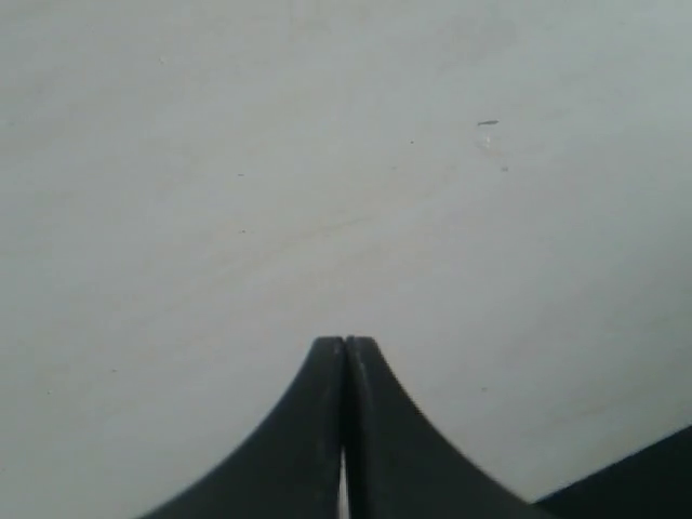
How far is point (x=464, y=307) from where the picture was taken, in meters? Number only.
0.330
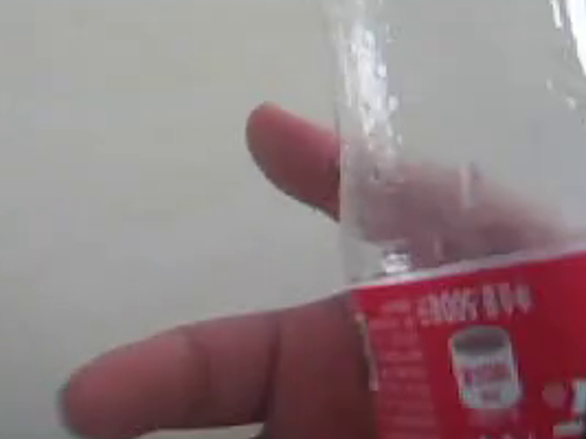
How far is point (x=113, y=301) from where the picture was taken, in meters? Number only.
0.311
